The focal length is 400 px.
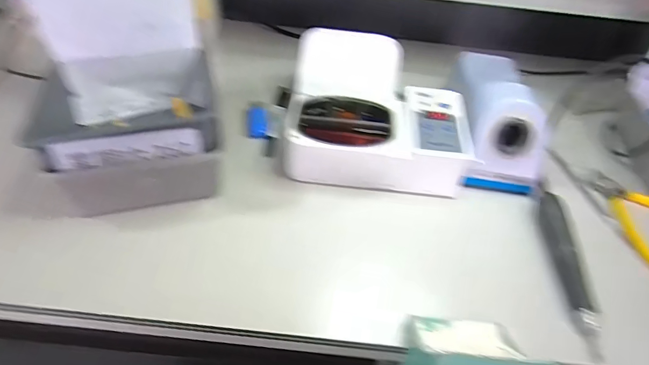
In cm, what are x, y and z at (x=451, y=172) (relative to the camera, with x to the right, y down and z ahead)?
(13.5, -1.0, 42.4)

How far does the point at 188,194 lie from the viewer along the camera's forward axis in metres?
0.40

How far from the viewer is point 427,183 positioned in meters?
0.44

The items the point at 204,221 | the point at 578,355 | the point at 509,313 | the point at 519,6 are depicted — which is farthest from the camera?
the point at 519,6

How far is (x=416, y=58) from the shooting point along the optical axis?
0.74m

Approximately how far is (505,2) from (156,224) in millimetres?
535

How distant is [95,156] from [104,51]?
0.16 meters

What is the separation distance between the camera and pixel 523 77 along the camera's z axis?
26.27 inches

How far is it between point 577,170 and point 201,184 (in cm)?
44.0

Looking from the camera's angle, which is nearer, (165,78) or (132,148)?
(132,148)

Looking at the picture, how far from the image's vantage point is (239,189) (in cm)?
44.2

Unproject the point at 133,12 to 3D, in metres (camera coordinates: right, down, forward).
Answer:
(-0.206, -0.184, 0.442)

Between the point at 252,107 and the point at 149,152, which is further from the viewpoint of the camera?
the point at 252,107

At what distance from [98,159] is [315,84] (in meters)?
0.27

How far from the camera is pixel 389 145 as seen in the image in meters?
0.42

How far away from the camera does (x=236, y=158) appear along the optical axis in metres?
0.46

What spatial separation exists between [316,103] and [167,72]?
0.578ft

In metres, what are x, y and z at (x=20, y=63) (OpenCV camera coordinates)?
(-0.424, -0.166, 0.572)

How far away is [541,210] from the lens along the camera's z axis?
416 millimetres

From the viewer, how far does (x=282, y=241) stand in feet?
1.46

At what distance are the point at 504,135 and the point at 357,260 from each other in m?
0.21

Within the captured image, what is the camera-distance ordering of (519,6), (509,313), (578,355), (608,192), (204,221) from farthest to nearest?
1. (519,6)
2. (608,192)
3. (204,221)
4. (509,313)
5. (578,355)

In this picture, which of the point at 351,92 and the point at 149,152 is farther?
the point at 351,92
